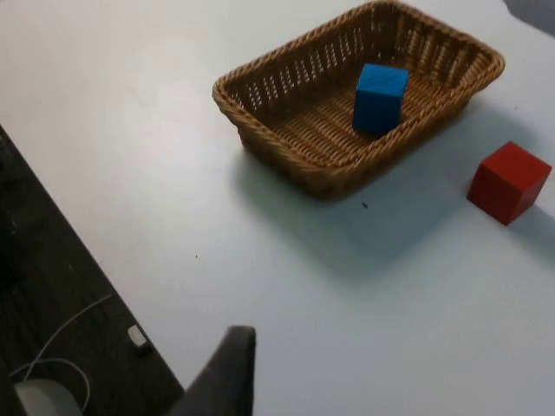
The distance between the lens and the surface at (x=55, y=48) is 73 cm.
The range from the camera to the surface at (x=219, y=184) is 56 cm.
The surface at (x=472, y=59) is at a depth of 62 cm.
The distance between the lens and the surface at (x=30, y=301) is 135 cm.
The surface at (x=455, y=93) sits 55 cm from the camera.
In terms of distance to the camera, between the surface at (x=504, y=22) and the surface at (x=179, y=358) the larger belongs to the surface at (x=504, y=22).
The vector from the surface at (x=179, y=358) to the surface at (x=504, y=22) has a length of 66 cm.
